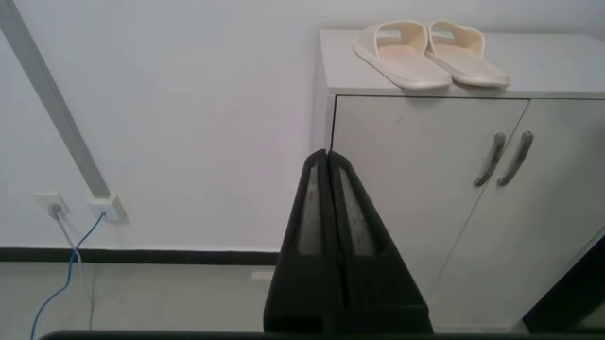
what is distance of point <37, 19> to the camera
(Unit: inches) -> 16 in.
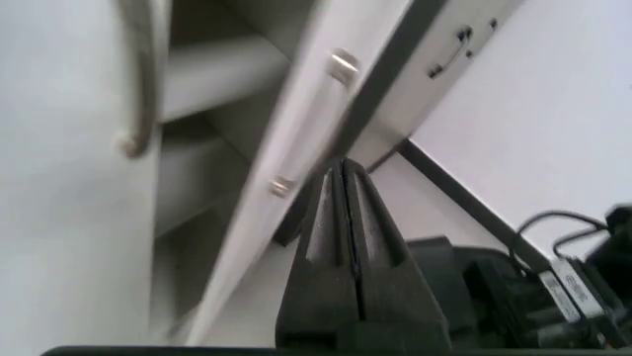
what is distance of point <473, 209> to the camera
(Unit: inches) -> 41 in.
